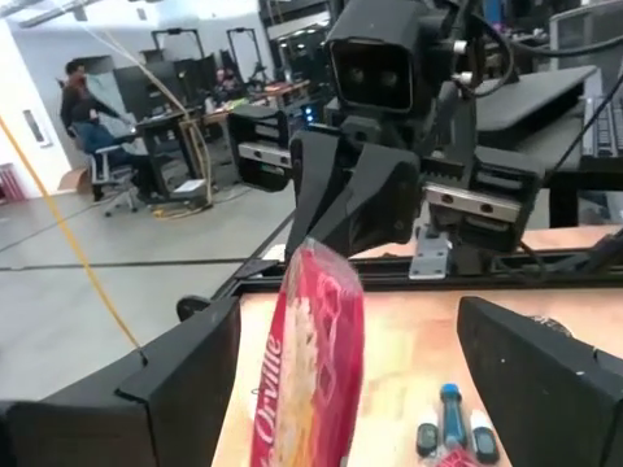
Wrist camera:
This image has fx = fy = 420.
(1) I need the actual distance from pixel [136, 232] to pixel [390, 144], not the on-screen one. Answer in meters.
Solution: about 4.105 meters
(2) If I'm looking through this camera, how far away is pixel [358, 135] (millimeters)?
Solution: about 234 millimeters
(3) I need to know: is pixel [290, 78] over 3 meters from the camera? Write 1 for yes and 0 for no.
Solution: 1
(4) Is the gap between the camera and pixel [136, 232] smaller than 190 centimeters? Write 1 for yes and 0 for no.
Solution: 0
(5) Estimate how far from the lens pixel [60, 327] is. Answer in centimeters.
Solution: about 256.6 centimeters
